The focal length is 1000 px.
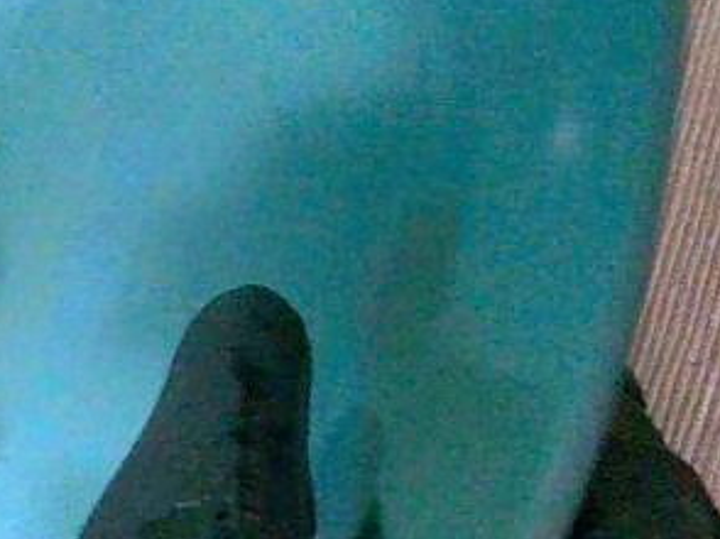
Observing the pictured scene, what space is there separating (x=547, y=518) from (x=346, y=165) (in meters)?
0.064

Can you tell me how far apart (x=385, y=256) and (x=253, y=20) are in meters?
0.049

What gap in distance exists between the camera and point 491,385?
7.5 cm

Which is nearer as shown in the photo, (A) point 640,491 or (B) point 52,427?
(A) point 640,491

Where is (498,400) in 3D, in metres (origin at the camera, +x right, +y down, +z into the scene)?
(0.010, 0.009, 0.073)

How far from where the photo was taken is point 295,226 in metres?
0.124

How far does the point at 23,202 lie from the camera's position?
0.176 metres

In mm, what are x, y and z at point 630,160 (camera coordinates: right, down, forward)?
(18, -7, 65)

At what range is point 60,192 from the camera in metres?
0.168

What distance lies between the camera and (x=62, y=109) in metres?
0.175

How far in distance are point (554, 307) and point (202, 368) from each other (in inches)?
1.08

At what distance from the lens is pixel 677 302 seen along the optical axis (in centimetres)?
11.9

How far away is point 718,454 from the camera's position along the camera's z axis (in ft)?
0.367

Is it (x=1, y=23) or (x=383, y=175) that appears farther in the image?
(x=1, y=23)

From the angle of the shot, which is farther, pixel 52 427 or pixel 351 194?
pixel 52 427

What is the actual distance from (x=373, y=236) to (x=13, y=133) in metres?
0.101

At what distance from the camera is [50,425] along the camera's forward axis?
15.0cm

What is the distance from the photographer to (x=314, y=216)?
0.121 m

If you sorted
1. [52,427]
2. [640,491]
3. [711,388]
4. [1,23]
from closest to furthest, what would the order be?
[640,491] → [711,388] → [52,427] → [1,23]

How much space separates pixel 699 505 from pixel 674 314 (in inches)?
2.22

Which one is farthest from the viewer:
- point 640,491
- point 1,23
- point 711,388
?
point 1,23

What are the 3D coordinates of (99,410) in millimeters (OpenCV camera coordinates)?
(-38, 20, 142)
